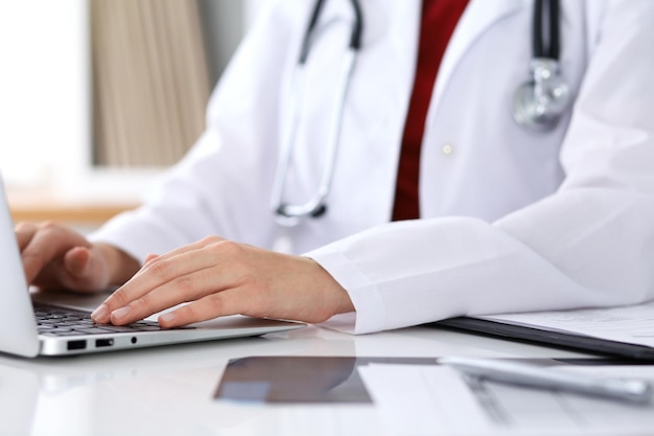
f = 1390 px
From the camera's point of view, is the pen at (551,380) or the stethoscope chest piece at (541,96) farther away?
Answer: The stethoscope chest piece, by depth.
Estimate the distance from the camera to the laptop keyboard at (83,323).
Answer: Its depth is about 0.91 meters.
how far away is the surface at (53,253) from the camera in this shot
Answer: About 1.18 meters.
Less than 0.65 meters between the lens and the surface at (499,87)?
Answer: No
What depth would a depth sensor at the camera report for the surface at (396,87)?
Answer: It's roughly 1.41 meters from the lens.
